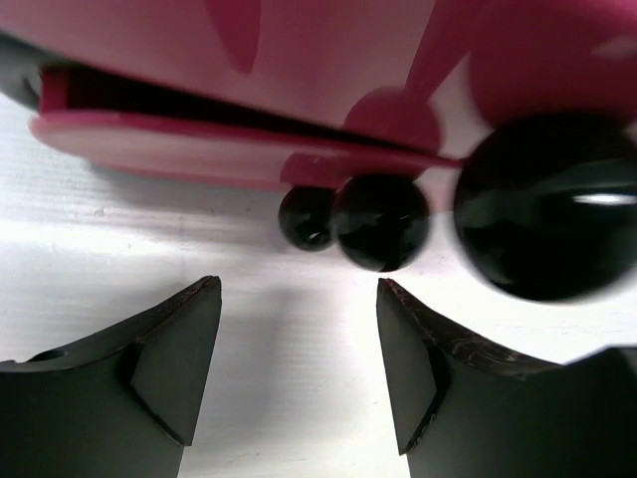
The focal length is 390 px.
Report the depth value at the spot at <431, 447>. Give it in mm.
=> The camera is 81 millimetres from the spot at <431, 447>.
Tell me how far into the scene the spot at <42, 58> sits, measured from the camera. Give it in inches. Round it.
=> Depth: 3 inches.
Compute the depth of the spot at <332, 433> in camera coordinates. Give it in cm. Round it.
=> I'd estimate 22 centimetres.
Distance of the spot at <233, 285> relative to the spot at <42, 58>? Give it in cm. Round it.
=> About 14 centimetres apart.
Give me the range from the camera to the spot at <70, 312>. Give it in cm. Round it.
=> I'd say 17 centimetres.
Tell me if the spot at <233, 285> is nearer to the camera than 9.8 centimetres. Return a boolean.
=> False
